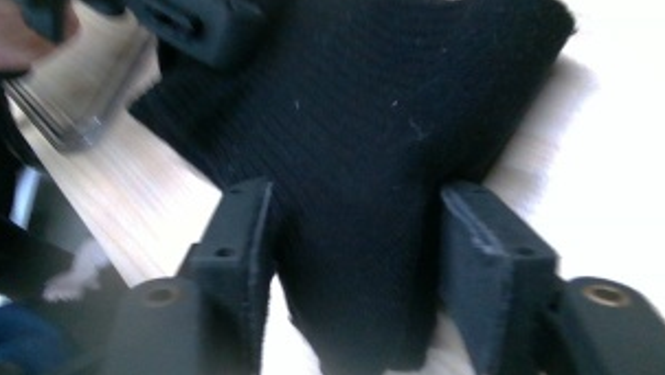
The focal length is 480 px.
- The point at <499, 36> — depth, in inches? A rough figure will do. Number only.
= 4
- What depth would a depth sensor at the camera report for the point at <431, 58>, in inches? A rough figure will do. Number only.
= 4
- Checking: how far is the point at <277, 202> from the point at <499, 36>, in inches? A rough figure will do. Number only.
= 3
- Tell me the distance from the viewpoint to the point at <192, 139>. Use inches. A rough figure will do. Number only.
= 7
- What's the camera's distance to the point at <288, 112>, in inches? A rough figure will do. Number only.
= 6
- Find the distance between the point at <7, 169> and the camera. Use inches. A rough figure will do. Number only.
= 51
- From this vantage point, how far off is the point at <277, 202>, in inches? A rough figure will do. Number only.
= 5
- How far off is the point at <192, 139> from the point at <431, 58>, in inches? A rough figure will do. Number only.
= 4
